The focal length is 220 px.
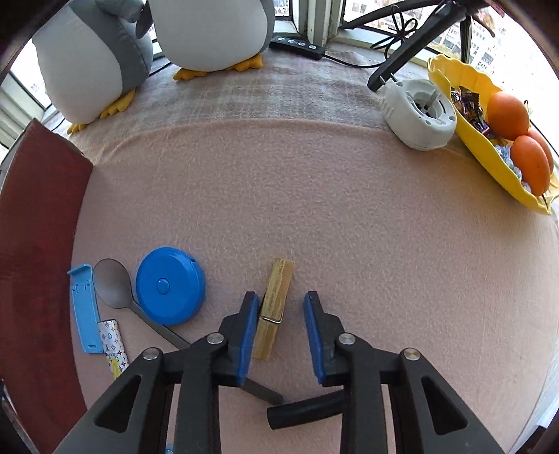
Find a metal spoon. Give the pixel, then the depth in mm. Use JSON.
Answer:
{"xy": [110, 283], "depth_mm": 126}

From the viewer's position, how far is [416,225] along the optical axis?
13.5 cm

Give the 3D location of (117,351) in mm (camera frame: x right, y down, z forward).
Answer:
(-124, 83, 112)

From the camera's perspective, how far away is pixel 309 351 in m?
0.121

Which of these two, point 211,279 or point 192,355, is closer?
point 192,355

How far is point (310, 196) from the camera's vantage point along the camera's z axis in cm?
14.1

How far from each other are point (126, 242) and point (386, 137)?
230mm

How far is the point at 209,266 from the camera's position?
0.133 m

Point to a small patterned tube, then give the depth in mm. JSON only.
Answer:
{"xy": [111, 343], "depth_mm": 113}

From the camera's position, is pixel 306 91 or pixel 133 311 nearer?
pixel 133 311

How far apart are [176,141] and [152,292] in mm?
126

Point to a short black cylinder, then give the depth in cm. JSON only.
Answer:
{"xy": [304, 409], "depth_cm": 10.1}

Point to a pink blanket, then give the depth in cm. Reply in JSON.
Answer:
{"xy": [314, 209], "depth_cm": 13.9}

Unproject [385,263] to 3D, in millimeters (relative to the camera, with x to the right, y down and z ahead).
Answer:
(69, 14, 130)

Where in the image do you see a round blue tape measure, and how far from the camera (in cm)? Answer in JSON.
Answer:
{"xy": [169, 285], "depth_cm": 11.8}

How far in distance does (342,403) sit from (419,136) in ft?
0.626

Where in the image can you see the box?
(35, 262)

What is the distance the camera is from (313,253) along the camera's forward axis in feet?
0.437

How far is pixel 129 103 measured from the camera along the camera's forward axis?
0.588 ft

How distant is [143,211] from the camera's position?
0.143 metres

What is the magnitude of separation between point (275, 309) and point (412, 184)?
137mm

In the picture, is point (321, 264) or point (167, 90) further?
point (167, 90)

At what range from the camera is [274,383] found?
116mm
